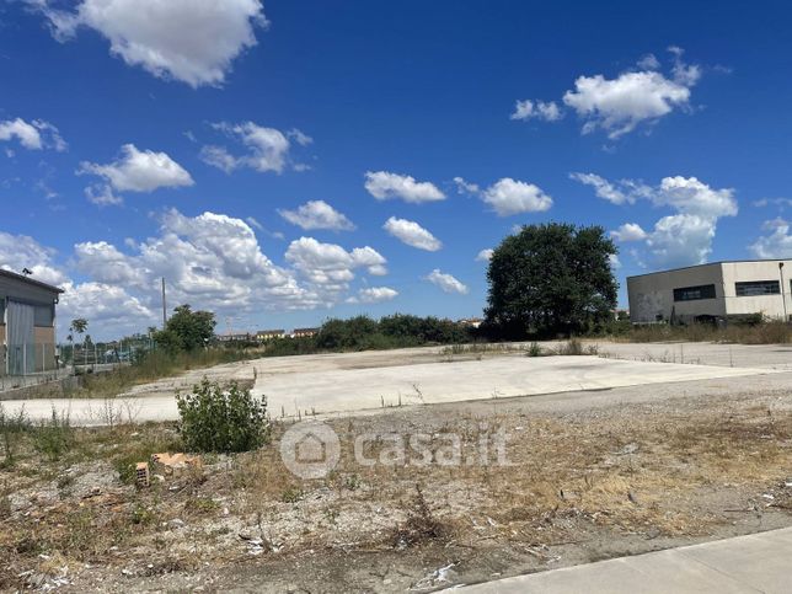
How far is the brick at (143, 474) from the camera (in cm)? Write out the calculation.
Opposite edges: (142, 462), (143, 487)
Physical size ≈ 29.8 cm
Size in the image = √((143 − 142)² + (487 − 462)²) = 25 px
Focal length ≈ 620 px
Depth = focal length × physical size ÷ size in the image = 620 × 29.8 ÷ 25 = 739.0 cm
